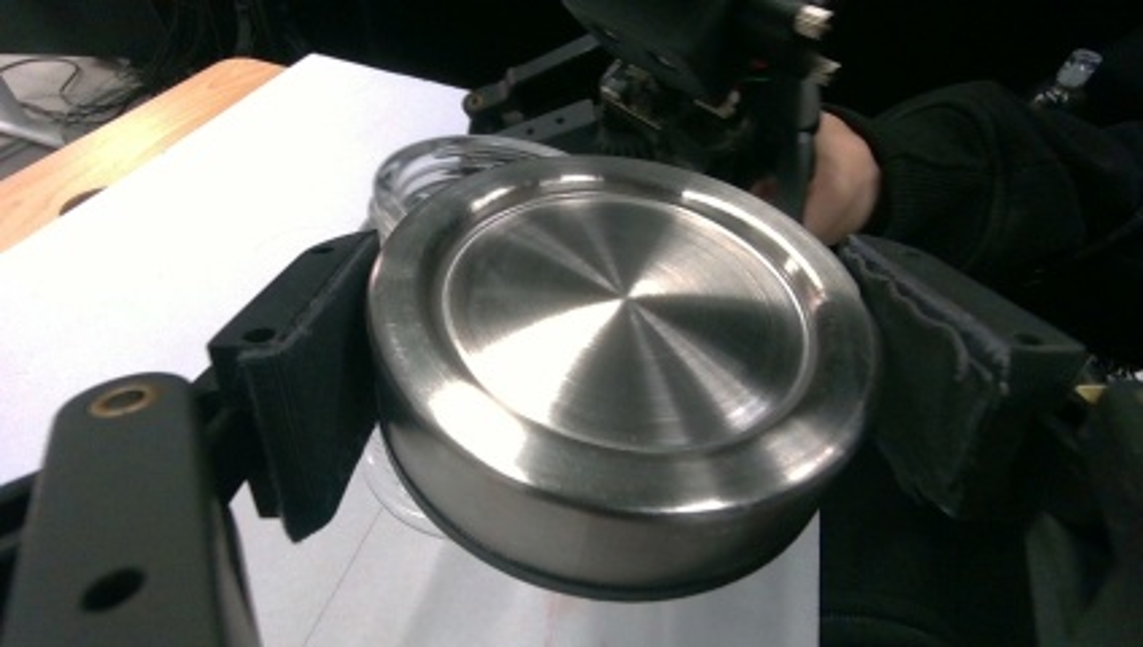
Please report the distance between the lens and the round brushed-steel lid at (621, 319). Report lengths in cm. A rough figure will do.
around 8 cm

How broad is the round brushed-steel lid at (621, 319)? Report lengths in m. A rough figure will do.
around 0.07 m

